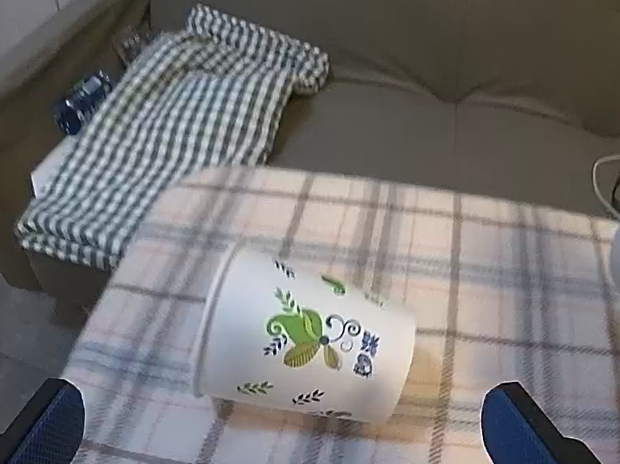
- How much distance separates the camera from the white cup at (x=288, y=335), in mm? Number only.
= 182
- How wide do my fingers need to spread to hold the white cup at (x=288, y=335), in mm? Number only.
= 56
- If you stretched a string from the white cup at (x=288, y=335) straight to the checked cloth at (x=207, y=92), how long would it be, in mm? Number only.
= 585
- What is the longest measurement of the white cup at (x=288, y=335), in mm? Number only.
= 81
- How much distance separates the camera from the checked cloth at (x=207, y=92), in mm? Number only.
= 695
